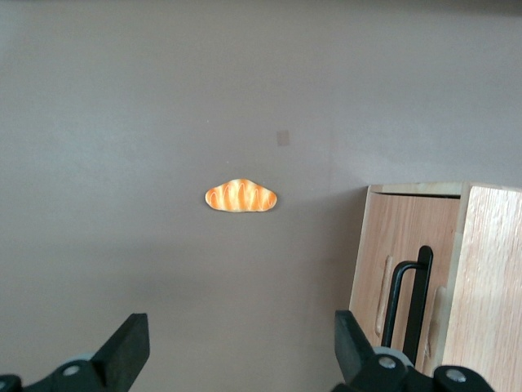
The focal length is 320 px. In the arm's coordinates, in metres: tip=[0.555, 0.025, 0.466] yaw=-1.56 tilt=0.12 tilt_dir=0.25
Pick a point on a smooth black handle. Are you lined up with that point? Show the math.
Smooth black handle: pixel (422, 265)
Spot straight below the gripper: (262, 214)
Offset right in the picture ≈ 0.190 m
Offset up in the picture ≈ -0.034 m
Picture right, in the arm's axes = (cos(yaw), sin(yaw)) = (cos(-1.56), sin(-1.56)) = (0.011, -1.000)
Picture up, in the arm's axes = (-sin(yaw), cos(yaw)) = (1.000, 0.011)
Move = offset right · picture right + offset up · picture up = 0.190 · (0.011, -1.000) + (-0.034) · (1.000, 0.011) = (-0.032, -0.190) m
Target = tip + move = (0.555, 0.025) + (-0.032, -0.190) = (0.523, -0.165) m
Distance to move = √((-0.032)² + (-0.190)²) = 0.193 m
Lined up (within 0.02 m)? 0.193 ≥ 0.02, so no
